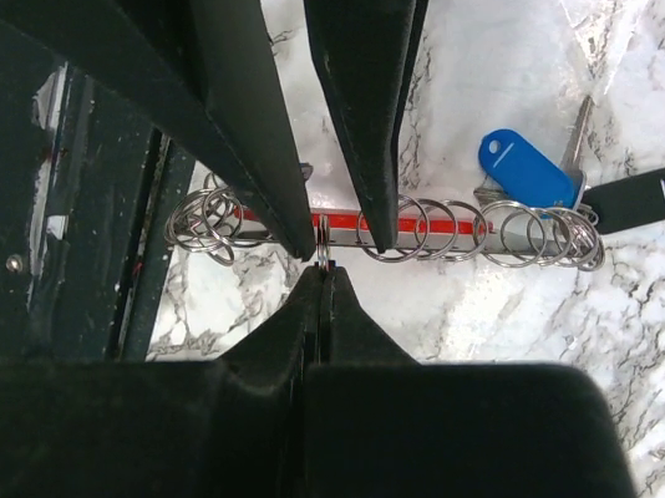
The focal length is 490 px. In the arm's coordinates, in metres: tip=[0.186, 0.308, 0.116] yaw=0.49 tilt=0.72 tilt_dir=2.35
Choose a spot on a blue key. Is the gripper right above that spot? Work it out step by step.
Blue key: pixel (524, 169)
Spot straight below the gripper: (385, 214)
Gap right in the picture ~ 0.063 m
Gap up in the picture ~ 0.025 m
Picture right, in the arm's axes = (cos(yaw), sin(yaw)) = (cos(0.49), sin(0.49)) = (0.882, 0.471)
Picture up, in the arm's axes = (-sin(yaw), cos(yaw)) = (-0.471, 0.882)
Move = gap right * picture right + gap up * picture up = 0.063 * (0.882, 0.471) + 0.025 * (-0.471, 0.882) = (0.044, 0.052) m
Goal = tip + move = (0.186, 0.308) + (0.044, 0.052) = (0.230, 0.360) m
Distance to move = sqrt(0.044**2 + 0.052**2) = 0.068 m
Lined up (within 0.02 m)? 0.068 >= 0.02, so no
